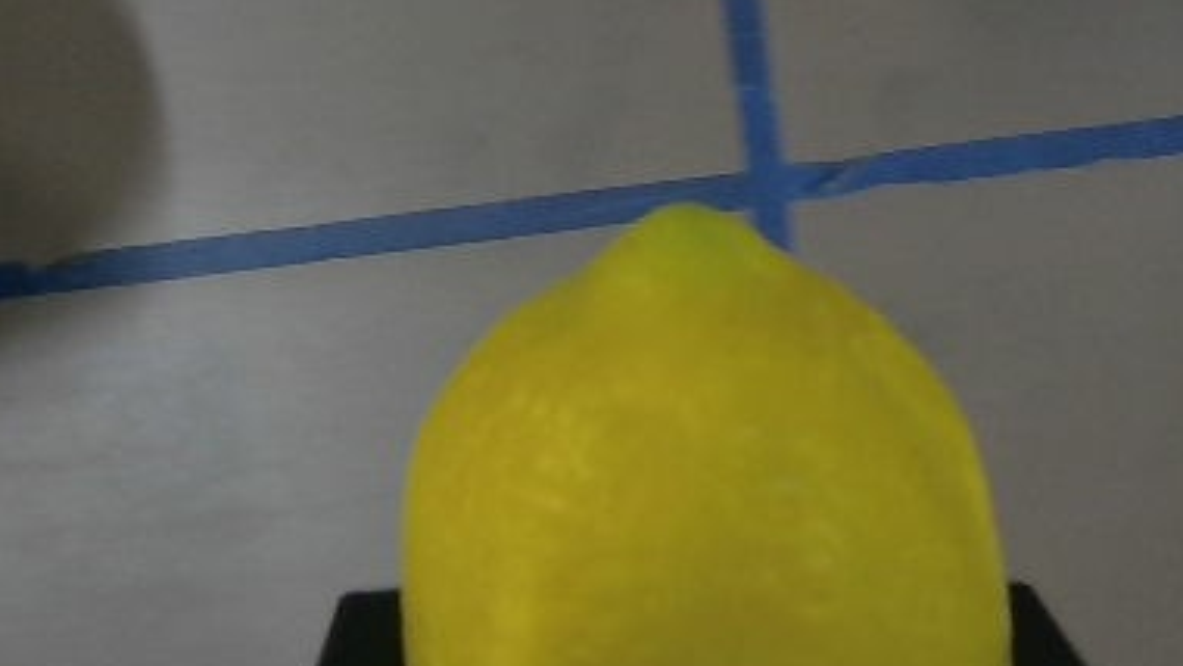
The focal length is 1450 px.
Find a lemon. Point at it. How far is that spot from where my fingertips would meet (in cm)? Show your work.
Where the fingertips would meet: pixel (682, 661), depth ~ 16.0 cm
Lemon: pixel (711, 639), depth ~ 12.1 cm
Ahead = object depth - fingertip depth = 12.1 - 16.0 = -3.9 cm
Right of the fingertips ~ 0.0 cm
Down from the fingertips ~ -1.6 cm
Distance = sqrt(ahead**2 + right**2 + down**2) = sqrt((-3.9)**2 + 0.0**2 + (-1.6)**2) = 4.2 cm
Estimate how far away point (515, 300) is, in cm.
37.6
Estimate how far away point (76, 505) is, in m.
0.39
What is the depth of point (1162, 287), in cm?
37.7
